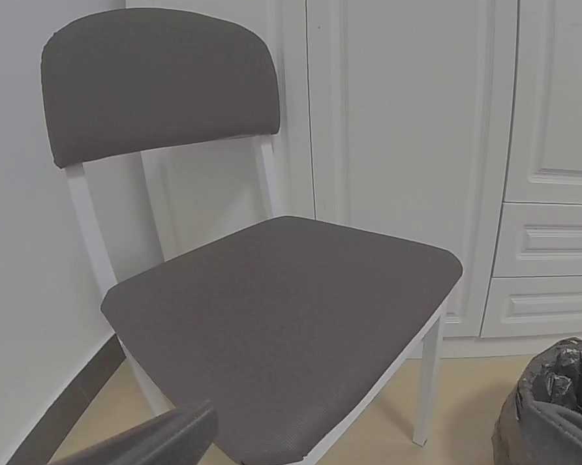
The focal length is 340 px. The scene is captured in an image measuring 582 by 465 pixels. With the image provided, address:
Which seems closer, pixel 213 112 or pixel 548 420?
pixel 548 420

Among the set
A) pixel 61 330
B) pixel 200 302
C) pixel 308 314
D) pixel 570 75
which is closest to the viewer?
pixel 308 314

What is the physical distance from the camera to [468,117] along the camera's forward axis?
566mm

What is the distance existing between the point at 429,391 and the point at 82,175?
642mm

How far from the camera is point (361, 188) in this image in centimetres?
67.4

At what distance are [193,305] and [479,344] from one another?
28.80 inches

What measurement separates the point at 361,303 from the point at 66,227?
0.782 metres

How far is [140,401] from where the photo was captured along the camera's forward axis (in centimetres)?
80.2

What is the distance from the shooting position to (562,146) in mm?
530

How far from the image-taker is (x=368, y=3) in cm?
53.5

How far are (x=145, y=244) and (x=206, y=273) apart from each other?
0.640 m

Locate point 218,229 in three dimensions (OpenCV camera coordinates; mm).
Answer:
(-167, -6, 788)

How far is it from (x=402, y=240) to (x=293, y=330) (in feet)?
0.832

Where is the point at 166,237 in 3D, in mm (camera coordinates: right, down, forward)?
(-308, 10, 831)

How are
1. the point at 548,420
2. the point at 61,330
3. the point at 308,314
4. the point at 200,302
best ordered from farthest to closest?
the point at 61,330
the point at 200,302
the point at 308,314
the point at 548,420

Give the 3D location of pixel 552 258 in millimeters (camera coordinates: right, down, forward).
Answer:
(592, 58, 619)

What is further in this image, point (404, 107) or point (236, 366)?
point (404, 107)

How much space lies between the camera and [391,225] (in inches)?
27.20

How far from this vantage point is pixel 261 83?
582mm

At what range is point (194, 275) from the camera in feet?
1.523

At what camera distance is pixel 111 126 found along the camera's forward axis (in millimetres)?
422

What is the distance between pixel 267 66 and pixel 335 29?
0.466 ft
